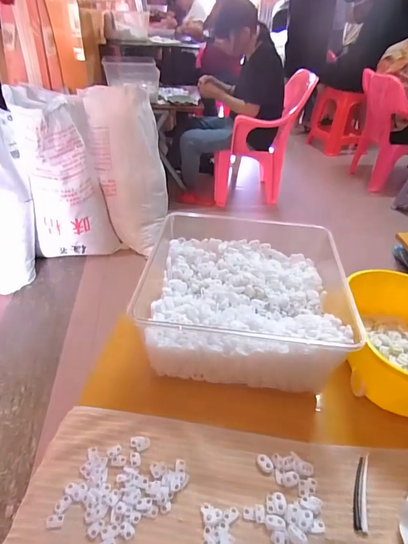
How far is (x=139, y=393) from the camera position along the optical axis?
582 mm

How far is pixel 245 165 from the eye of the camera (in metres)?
2.60

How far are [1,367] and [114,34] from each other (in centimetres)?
207.2

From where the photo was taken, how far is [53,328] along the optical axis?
1.28 meters

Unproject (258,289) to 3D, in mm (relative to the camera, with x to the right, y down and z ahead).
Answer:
(89, 29, 592)

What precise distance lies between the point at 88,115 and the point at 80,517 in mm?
1469

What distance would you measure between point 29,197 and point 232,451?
135.6 centimetres

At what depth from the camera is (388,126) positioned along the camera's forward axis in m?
2.24

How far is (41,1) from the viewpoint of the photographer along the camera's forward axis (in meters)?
1.59

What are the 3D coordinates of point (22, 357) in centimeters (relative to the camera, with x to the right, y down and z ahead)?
(-59.2, 27.8, 117.9)

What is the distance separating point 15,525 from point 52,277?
1242mm

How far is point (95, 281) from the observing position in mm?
1526

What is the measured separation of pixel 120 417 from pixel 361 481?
313 mm

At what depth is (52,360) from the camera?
46.09 inches

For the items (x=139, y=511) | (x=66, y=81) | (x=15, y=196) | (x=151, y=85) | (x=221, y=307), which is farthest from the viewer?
(x=151, y=85)

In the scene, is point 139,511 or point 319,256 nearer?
point 139,511

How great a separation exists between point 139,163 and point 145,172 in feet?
0.18

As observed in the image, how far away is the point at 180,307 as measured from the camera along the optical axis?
1.832ft

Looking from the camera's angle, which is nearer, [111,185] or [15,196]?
[15,196]

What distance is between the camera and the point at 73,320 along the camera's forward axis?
1.29 meters

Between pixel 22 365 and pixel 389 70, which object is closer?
pixel 22 365

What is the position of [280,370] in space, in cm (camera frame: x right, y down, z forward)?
(10.5, 13.6, 50.1)

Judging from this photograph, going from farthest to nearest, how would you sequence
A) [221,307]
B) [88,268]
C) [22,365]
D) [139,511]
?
[88,268]
[22,365]
[221,307]
[139,511]
